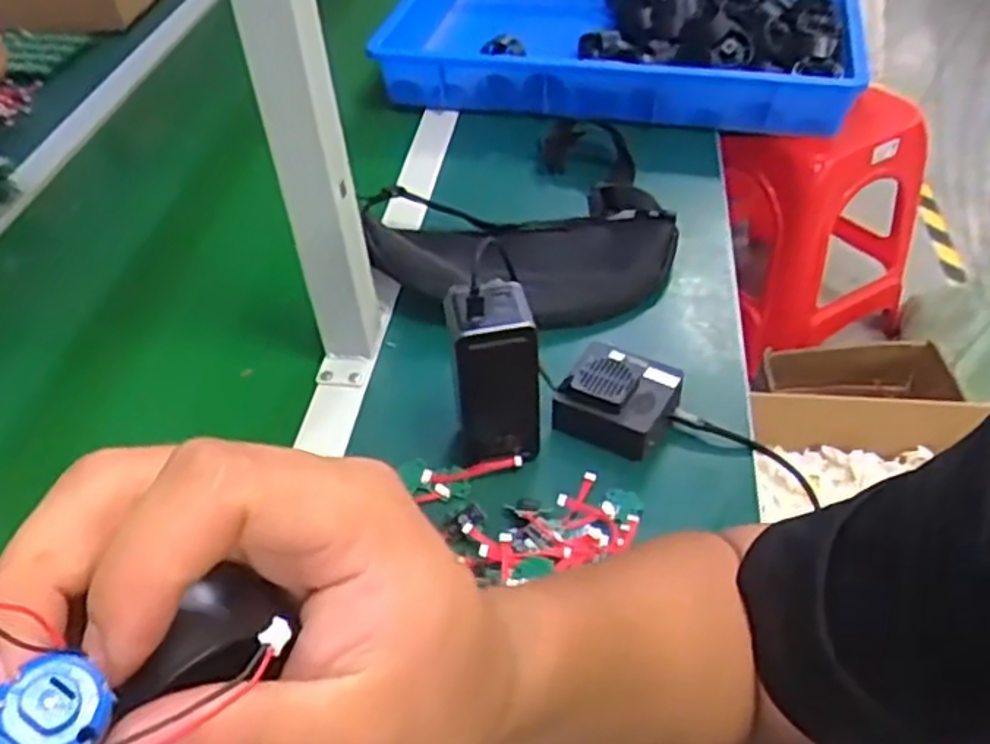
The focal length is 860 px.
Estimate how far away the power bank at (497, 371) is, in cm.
59.1
